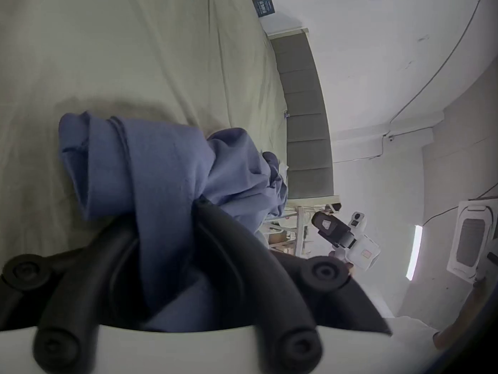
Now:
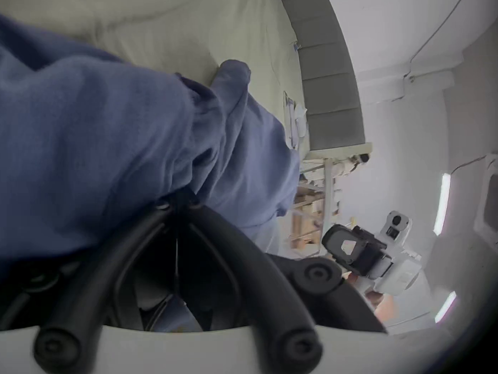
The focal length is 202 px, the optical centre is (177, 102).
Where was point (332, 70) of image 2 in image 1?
[312, 136]
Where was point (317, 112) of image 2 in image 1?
[296, 169]
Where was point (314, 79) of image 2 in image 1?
[296, 142]
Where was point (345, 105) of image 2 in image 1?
[319, 165]
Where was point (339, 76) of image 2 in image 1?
[317, 141]
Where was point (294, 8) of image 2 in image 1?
[288, 81]
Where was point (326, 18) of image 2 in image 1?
[313, 93]
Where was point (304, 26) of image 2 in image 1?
[294, 97]
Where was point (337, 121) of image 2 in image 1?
[311, 177]
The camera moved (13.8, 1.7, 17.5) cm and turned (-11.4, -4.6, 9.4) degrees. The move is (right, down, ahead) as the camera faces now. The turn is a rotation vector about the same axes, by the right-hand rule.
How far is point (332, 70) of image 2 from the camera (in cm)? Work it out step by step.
Same point in image 1: (312, 136)
Lens distortion: too large to triangulate
Estimated depth ≈ 75.9 cm
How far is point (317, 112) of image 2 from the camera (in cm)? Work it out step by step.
Same point in image 1: (296, 169)
Lens distortion: too large to triangulate
Estimated depth ≈ 78.8 cm
